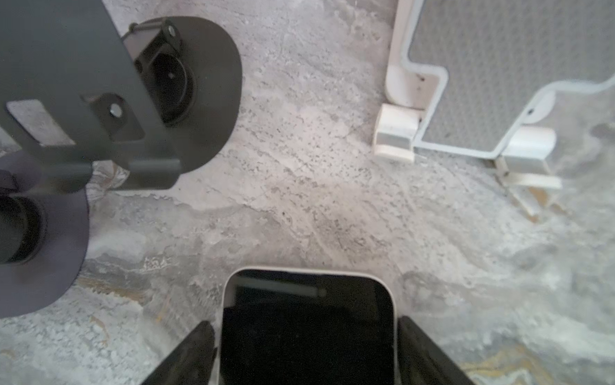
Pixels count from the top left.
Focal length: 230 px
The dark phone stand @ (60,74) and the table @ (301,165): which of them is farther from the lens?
the table
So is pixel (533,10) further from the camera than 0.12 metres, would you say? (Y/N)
N
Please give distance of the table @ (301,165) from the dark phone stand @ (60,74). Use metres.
0.084 metres
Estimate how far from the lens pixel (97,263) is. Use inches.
4.5 inches
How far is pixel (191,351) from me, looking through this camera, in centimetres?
7.4 centimetres
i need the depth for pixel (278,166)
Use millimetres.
113 millimetres
